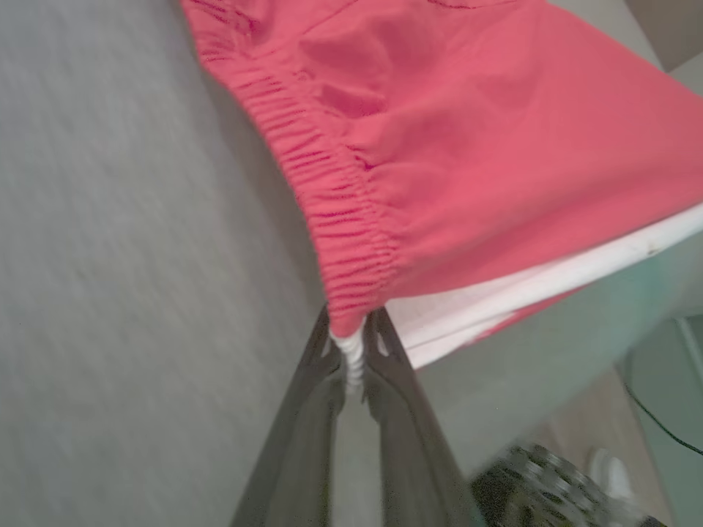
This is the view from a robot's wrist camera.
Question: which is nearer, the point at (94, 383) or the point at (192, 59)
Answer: The point at (94, 383) is closer to the camera.

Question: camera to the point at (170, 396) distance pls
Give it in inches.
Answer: Roughly 3.9 inches.

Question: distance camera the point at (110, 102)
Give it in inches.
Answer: It's roughly 4.2 inches from the lens.

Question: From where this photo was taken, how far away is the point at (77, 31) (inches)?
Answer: It's roughly 4.2 inches from the lens.

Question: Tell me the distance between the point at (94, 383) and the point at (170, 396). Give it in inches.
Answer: I'd say 0.8 inches.

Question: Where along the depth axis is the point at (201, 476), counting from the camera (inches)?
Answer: 4.0 inches.

